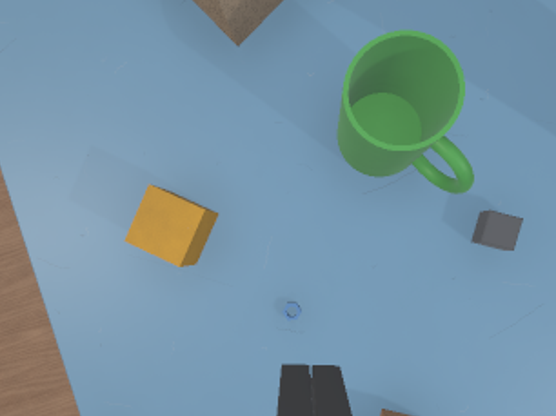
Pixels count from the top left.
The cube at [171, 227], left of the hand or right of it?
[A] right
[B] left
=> [B] left
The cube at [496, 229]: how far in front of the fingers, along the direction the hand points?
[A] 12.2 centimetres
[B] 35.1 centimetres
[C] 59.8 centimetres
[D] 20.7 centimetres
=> [D] 20.7 centimetres
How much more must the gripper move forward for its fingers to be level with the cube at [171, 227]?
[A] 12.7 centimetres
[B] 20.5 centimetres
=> [B] 20.5 centimetres
